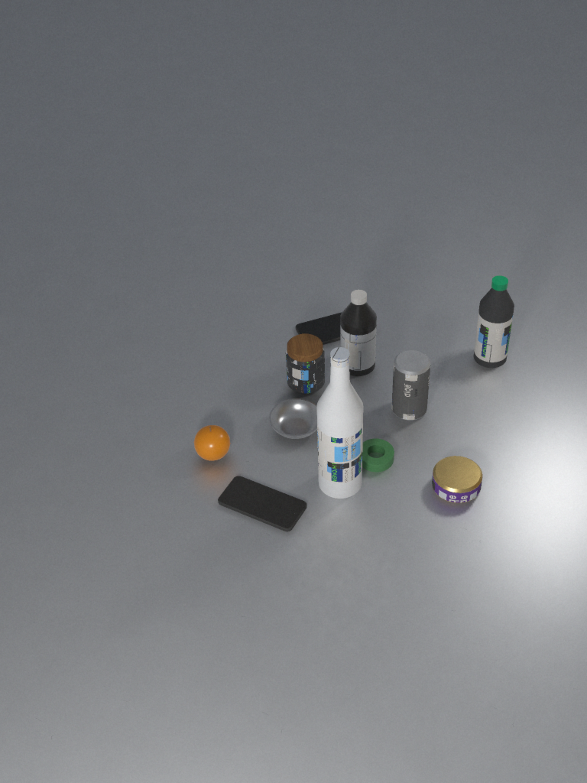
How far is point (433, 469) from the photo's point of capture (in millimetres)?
1784

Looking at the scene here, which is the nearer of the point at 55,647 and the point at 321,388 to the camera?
the point at 55,647

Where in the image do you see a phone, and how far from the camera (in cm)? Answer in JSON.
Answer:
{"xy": [262, 503], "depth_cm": 177.2}

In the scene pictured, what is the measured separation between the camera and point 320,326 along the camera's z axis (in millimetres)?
2111

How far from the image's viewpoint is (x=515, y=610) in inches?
63.32

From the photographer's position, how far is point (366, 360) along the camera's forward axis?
6.517 feet

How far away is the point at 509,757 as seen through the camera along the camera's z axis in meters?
1.434

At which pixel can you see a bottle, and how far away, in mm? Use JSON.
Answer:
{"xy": [494, 325], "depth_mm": 1942}

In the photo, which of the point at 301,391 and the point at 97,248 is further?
the point at 97,248

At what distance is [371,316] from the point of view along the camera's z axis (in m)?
1.933

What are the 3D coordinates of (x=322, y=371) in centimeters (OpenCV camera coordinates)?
(5.6, -3.8, 195.9)

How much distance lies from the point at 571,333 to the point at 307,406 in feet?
1.890

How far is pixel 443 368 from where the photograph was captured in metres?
2.019

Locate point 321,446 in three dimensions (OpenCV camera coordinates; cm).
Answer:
(4.7, 9.1, 172.0)

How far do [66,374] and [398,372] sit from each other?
666mm

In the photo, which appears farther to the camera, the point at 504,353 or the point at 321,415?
the point at 504,353

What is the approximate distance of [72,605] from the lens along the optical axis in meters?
1.642

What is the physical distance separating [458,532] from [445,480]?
93 millimetres

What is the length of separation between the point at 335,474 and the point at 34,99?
66.13 inches
